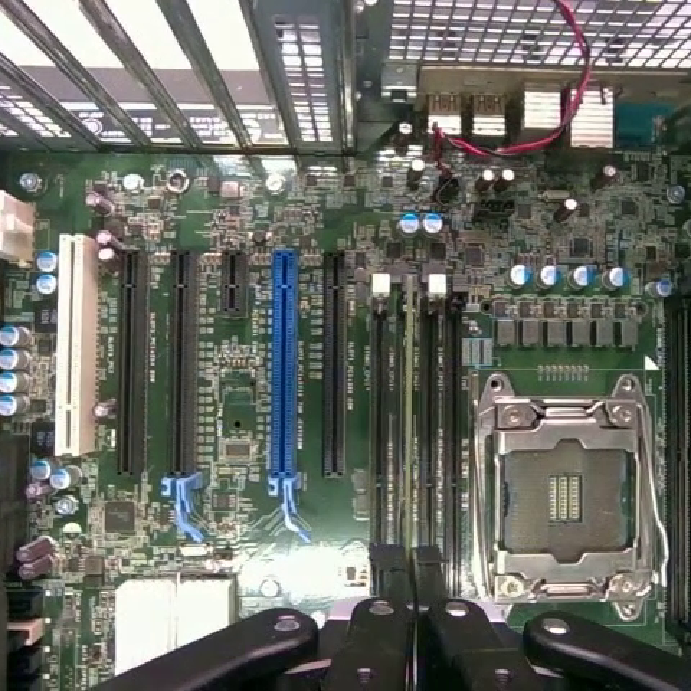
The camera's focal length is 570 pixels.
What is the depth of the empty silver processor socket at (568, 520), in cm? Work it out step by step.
True size ≈ 8.4 cm
Opposite edges: (568, 601), (570, 397)
Size in pixels = √((570 - 568)² + (601 - 397)²) = 204 px
Distance from the camera = focal length · true size / size in pixels = 570 · 8.4 / 204 = 23.5 cm
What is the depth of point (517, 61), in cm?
20.3
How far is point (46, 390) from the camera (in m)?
0.231
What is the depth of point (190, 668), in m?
0.077
